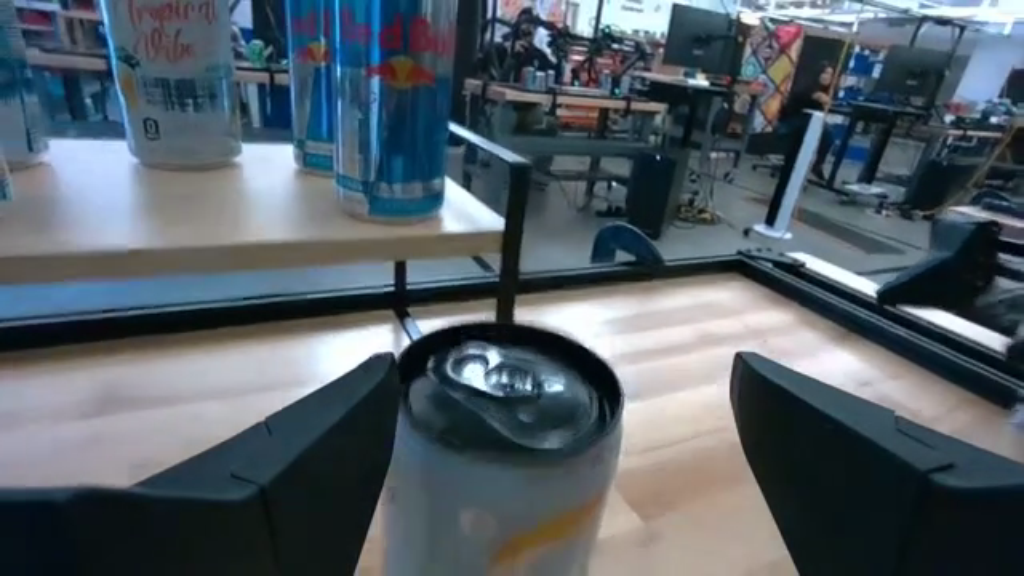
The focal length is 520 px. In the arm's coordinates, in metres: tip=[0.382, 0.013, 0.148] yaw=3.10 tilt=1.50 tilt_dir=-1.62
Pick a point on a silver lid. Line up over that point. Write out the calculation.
Silver lid: pixel (511, 376)
Where the gripper would land: (544, 463)
Error right in the picture ~ -0.009 m
Error up in the picture ~ 0.024 m
Picture right, in the arm's axes = (cos(yaw), sin(yaw)) = (cos(3.10), sin(3.10)) = (-0.999, 0.042)
Picture up, in the arm's axes = (-sin(yaw), cos(yaw)) = (-0.042, -0.999)
Move = error right * picture right + error up * picture up = -0.009 * (-0.999, 0.042) + 0.024 * (-0.042, -0.999) = (0.008, -0.024) m
Goal = tip + move = (0.382, 0.013) + (0.008, -0.024) = (0.390, -0.011) m
Distance to move = sqrt(0.008**2 + (-0.024)**2) = 0.025 m
Lined up already (within 0.02 m)? 0.025 >= 0.02, so no
